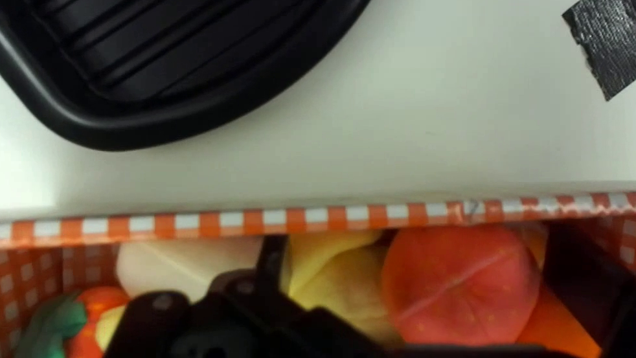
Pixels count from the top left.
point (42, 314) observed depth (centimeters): 18.6
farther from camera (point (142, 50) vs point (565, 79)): point (565, 79)
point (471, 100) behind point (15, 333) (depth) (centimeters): 4.6
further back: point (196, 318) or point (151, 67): point (151, 67)
